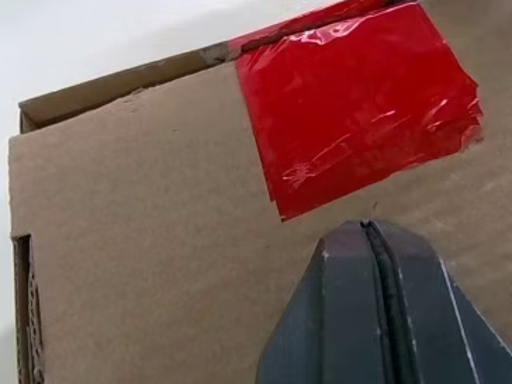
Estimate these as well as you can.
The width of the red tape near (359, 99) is 0.047 metres.
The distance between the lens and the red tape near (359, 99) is 0.119 metres.
